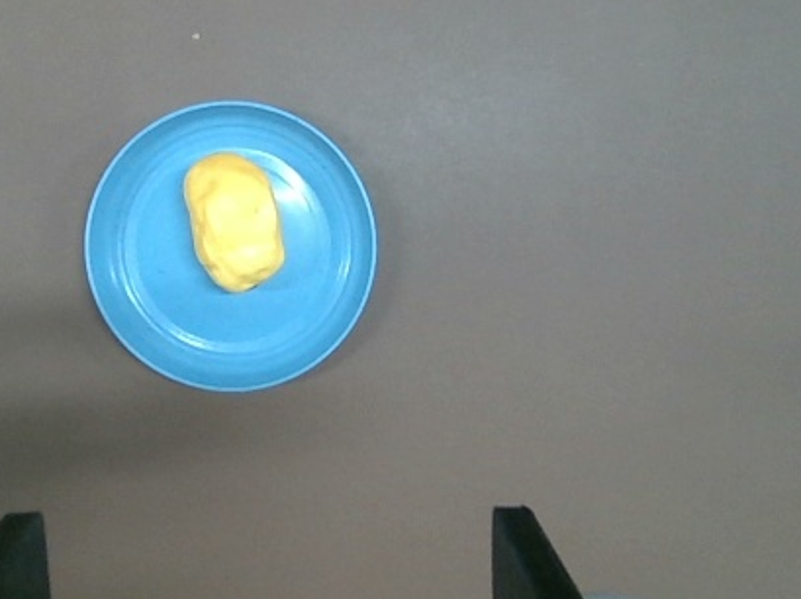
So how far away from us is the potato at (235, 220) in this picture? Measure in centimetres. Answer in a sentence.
The range from the camera to the potato at (235, 220) is 48.2 centimetres.
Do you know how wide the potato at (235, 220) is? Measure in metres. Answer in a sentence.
From the image, the width of the potato at (235, 220) is estimated at 0.058 metres.
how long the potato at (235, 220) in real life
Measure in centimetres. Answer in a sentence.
The length of the potato at (235, 220) is about 8.9 centimetres.
